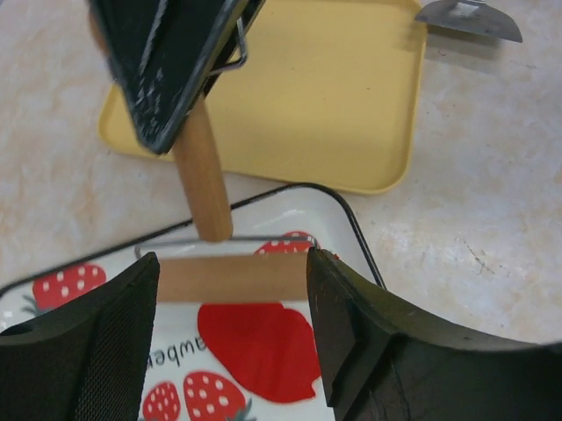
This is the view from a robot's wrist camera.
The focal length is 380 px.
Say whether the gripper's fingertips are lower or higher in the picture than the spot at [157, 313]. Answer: higher
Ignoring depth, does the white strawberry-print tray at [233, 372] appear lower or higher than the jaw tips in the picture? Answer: lower
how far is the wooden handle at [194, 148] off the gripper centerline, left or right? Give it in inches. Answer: 0.9 in to the left
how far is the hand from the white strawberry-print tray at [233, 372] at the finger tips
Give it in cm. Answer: 19.5 cm
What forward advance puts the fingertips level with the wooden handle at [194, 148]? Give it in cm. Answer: 6.5 cm
